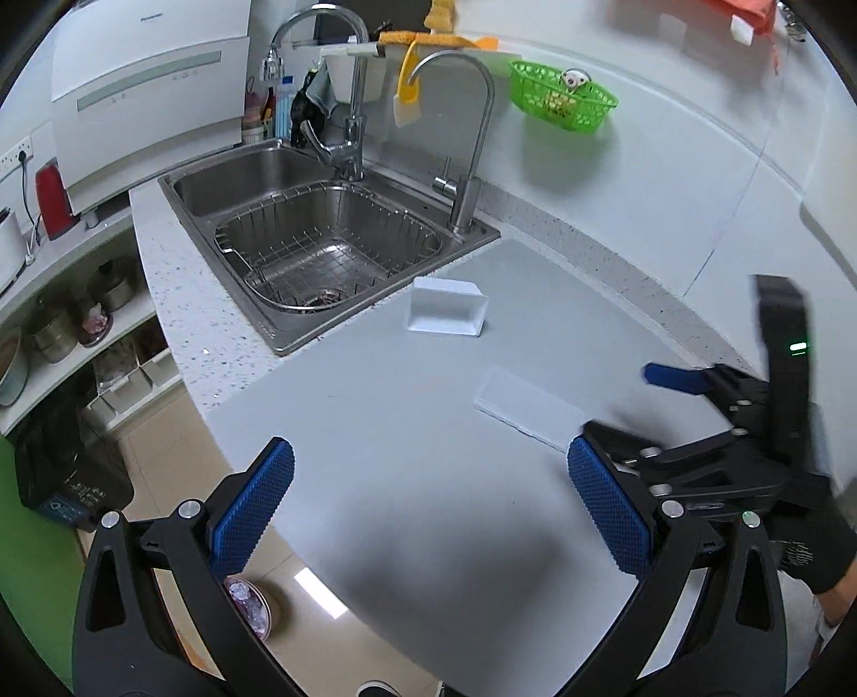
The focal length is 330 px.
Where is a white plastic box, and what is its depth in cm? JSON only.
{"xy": [449, 306], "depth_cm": 33.3}
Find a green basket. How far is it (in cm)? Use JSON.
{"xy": [562, 96], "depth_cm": 29.4}
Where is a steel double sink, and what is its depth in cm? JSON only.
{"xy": [321, 236], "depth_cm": 61.5}
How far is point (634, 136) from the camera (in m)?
0.328
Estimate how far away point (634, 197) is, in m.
0.381
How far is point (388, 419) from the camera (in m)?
0.268
